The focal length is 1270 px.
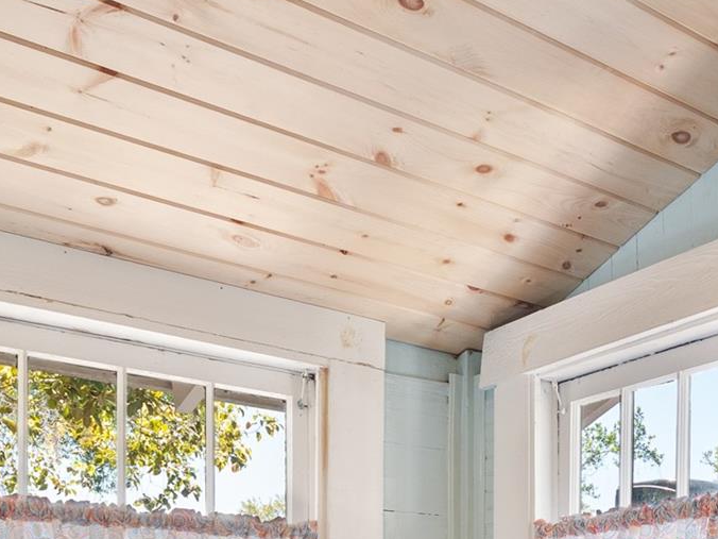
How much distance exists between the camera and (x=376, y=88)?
2.45 metres

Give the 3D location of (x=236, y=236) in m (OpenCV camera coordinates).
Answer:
(-0.26, -0.07, 2.81)

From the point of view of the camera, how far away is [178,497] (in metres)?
2.88

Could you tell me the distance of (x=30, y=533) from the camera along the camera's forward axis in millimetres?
2617

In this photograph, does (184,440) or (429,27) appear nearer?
(429,27)

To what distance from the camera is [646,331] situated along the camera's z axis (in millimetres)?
2788

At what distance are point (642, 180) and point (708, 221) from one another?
0.17 metres

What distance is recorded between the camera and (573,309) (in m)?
3.01

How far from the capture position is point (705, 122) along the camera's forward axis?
264 cm

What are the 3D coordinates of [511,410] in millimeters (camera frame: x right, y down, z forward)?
(388, 359, 3193)

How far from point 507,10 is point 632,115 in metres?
0.43

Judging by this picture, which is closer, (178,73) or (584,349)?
(178,73)

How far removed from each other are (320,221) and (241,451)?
62 centimetres

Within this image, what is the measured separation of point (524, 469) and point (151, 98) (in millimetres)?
1333

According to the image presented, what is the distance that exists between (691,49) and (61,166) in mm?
1238

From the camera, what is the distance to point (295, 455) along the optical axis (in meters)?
3.11

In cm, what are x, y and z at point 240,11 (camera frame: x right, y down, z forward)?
(-20, -44, 225)

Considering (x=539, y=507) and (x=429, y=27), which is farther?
(x=539, y=507)

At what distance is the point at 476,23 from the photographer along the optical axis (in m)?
2.33

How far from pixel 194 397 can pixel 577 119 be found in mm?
1104

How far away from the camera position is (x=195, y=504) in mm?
2903
